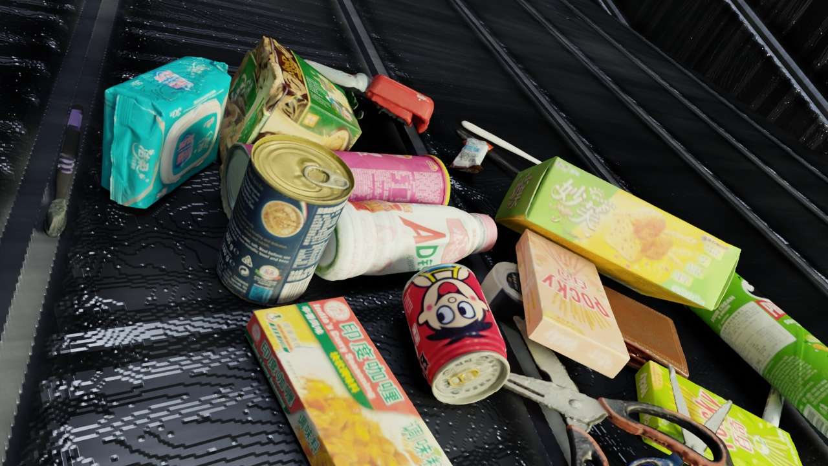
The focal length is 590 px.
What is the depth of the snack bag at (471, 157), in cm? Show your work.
Endpoints: (480, 139), (464, 171)
Real span ≈ 4.7 cm
Apparent span = √((480 - 464)² + (171 - 139)²) = 36 px
Depth = focal length · real span / apparent span = 590 · 4.7 / 36 = 77.0 cm
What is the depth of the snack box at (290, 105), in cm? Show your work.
Endpoints: (220, 128), (360, 128)
Real span ≈ 13.8 cm
Apparent span = 360 - 220 = 140 px
Depth = focal length · real span / apparent span = 590 · 13.8 / 140 = 58.2 cm
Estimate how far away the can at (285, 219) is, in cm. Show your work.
Endpoints: (314, 142), (242, 298)
Real span ≈ 13.0 cm
Apparent span = √((314 - 242)² + (298 - 142)²) = 172 px
Depth = focal length · real span / apparent span = 590 · 13.0 / 172 = 44.6 cm
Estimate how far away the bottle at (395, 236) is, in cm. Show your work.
Endpoints: (322, 253), (497, 231)
Real span ≈ 16.2 cm
Apparent span = √((497 - 322)² + (253 - 231)²) = 176 px
Depth = focal length · real span / apparent span = 590 · 16.2 / 176 = 54.3 cm
